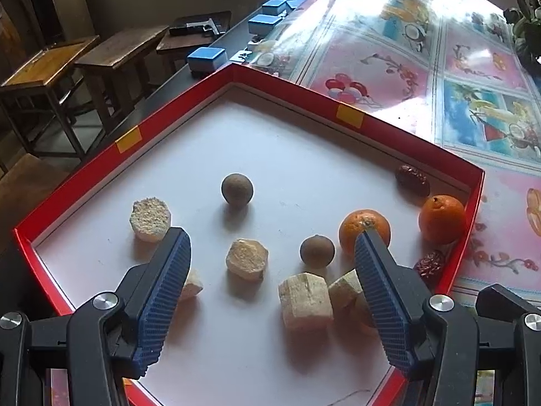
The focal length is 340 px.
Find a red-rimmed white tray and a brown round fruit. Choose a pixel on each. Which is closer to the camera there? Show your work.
Red-rimmed white tray: pixel (236, 389), depth ≈ 15.6 cm
Brown round fruit: pixel (317, 252), depth ≈ 19.9 cm
Compare the depths: 15.6 < 19.9
Closer: red-rimmed white tray
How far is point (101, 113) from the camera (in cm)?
136.8
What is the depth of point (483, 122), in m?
0.317
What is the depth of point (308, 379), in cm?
15.9
